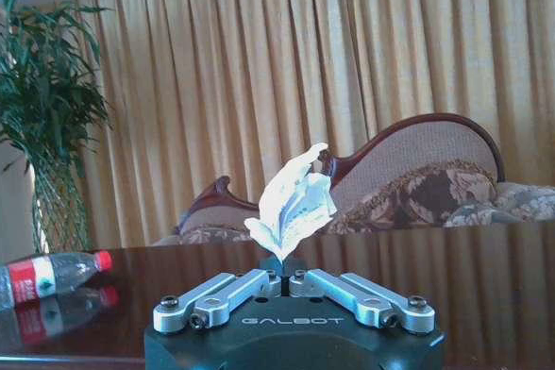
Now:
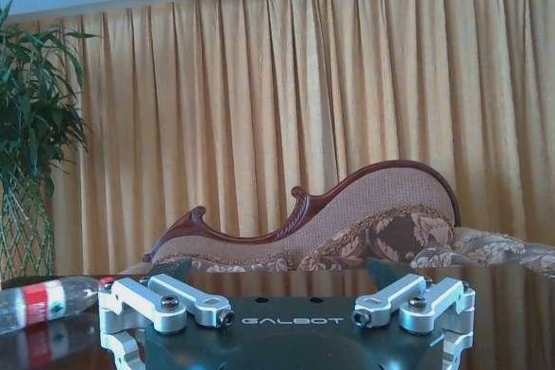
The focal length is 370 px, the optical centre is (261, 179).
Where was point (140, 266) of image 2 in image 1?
[168, 239]
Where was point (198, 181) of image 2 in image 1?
[223, 151]
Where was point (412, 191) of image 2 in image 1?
[447, 145]
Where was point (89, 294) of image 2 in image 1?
[83, 268]
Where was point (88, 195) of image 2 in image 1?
[118, 172]
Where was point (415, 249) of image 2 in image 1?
[452, 208]
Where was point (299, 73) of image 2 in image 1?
[320, 28]
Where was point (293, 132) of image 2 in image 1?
[317, 93]
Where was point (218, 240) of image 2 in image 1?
[244, 209]
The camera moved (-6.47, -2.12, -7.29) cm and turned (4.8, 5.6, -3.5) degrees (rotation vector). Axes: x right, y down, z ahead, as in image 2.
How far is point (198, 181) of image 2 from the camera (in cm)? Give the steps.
In image 1: (223, 151)
Lens distortion: small
Corrected for the turn = (223, 151) rotated by (-4.8, -5.6, 3.5) degrees = (187, 178)
Parallax in x = 187 - 198 = -11 px
Pixels from centre = 187 - 261 = -74 px
Depth = (focal length * move right - pixels from centre * move ahead) / parallax = (370 * (-6.47) - (-74) * (-7.29)) / (-11) = (-2393.9 - 539.46) / (-11) = -2933.36 / (-11) = 266.7 cm
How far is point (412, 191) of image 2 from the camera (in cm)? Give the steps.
In image 1: (447, 145)
Lens distortion: small
Corrected for the turn = (447, 145) rotated by (-4.8, -5.6, 3.5) degrees = (404, 187)
Parallax in x = 404 - 412 = -8 px, too small to triangulate
Depth by eye ≈ 184.4 cm
